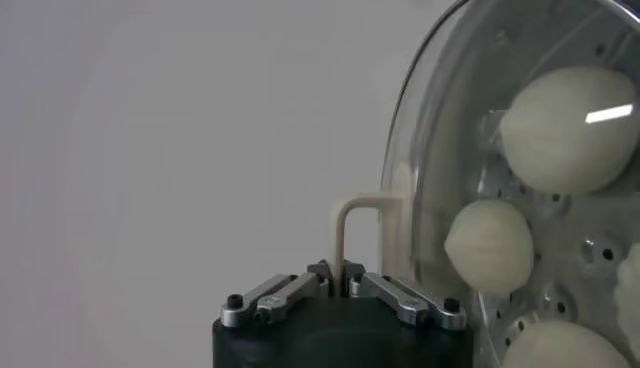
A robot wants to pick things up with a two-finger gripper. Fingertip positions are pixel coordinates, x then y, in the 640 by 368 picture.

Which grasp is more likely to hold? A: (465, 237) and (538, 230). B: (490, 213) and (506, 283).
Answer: A

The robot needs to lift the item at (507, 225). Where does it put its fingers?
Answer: [[487, 192], [510, 307]]

